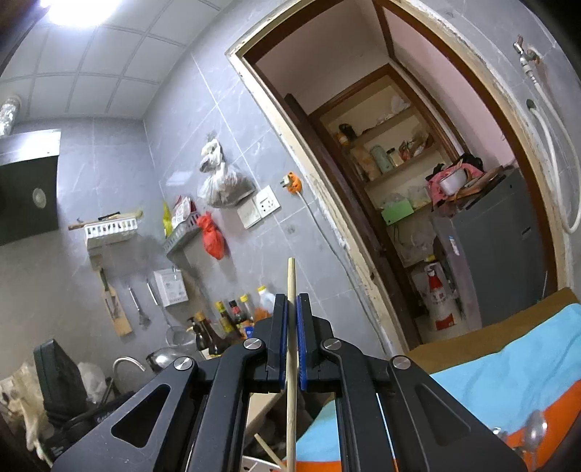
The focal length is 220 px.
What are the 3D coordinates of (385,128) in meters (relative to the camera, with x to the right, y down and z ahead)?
(0.847, -0.997, 1.631)

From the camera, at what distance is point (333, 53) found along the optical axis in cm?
138.6

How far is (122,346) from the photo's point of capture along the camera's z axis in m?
0.624

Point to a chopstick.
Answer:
(291, 327)

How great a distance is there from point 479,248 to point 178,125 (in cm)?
154.8

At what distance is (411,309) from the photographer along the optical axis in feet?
5.481

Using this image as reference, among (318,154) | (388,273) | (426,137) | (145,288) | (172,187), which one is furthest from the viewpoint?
(426,137)

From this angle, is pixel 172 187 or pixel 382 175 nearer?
pixel 172 187

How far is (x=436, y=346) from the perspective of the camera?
1.066ft

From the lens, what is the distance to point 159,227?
1.001 metres

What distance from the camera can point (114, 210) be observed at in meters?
0.822

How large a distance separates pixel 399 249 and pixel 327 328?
188.1 centimetres

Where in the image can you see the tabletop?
(508, 370)

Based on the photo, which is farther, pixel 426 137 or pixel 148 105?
pixel 426 137

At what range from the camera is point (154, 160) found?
3.579 feet

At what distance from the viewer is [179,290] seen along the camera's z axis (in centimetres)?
88.4

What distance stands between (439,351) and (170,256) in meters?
1.106

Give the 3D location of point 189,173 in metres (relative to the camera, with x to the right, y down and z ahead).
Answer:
(-0.461, -0.323, 0.935)

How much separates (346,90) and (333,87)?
135 millimetres
